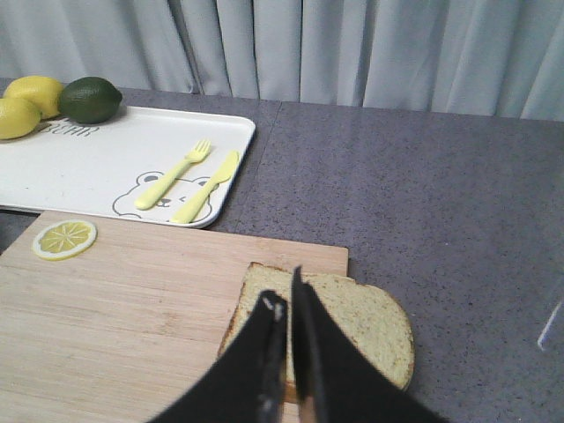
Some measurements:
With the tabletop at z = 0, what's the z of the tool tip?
about 8.7 inches
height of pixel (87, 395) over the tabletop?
about 0.6 inches
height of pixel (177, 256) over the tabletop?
about 0.7 inches
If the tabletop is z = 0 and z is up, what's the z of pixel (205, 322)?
about 0.7 inches
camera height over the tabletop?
about 12.5 inches
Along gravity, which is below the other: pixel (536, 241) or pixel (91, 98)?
pixel (536, 241)
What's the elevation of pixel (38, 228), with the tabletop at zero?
about 0.8 inches
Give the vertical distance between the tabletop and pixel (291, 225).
about 0.0 inches
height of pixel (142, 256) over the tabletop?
about 0.7 inches
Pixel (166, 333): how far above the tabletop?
about 0.6 inches
